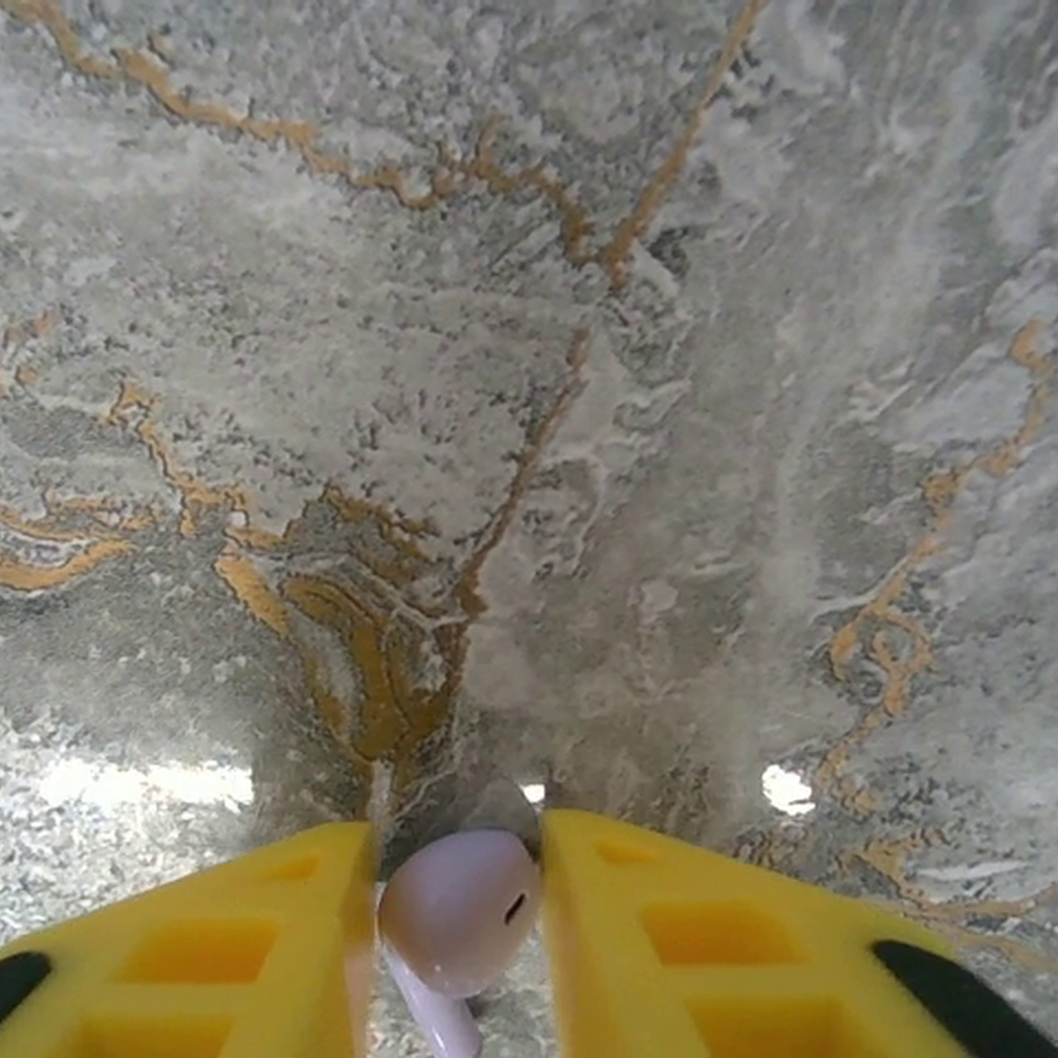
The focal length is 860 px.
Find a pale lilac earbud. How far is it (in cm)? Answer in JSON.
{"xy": [448, 915], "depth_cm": 8.8}
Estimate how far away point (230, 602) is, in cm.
8.8
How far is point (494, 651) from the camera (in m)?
0.087
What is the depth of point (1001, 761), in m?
0.087
